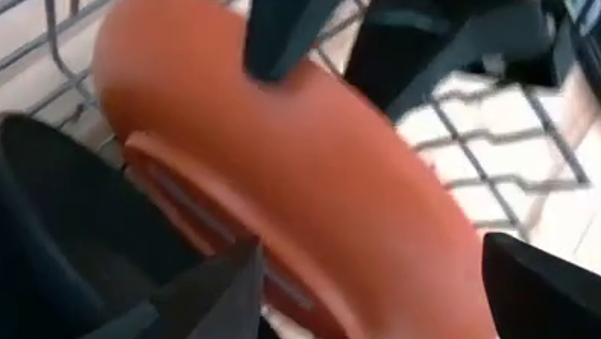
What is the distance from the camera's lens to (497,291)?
8.9cm

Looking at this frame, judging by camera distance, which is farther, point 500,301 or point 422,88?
point 422,88

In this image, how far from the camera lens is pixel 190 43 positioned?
12.9 centimetres

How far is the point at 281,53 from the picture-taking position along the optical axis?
4.50 inches

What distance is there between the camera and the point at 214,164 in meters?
0.13

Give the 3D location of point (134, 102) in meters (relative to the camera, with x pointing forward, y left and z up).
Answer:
(0.136, 0.045, 0.018)

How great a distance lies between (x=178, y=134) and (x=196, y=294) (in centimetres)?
6.5

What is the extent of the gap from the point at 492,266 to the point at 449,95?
1.236ft

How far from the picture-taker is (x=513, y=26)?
15.9cm

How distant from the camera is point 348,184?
118mm

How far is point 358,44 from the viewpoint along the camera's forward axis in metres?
0.16

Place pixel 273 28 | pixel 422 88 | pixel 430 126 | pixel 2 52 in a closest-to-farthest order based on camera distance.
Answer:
pixel 273 28, pixel 422 88, pixel 2 52, pixel 430 126

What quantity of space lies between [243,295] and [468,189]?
1.369 ft

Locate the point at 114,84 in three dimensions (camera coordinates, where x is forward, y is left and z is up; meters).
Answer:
(0.140, 0.052, 0.024)

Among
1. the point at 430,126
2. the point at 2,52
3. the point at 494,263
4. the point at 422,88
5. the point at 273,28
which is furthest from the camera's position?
the point at 430,126

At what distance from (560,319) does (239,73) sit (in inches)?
3.47

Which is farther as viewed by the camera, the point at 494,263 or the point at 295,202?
the point at 295,202

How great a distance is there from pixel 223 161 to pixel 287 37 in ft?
0.12

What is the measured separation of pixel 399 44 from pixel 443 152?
315mm

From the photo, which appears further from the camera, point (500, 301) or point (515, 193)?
point (515, 193)

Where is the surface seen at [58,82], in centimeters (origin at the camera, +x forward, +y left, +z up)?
(30.1, 14.6, 5.2)

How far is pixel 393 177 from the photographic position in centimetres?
11.7

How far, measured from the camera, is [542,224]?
1.716ft
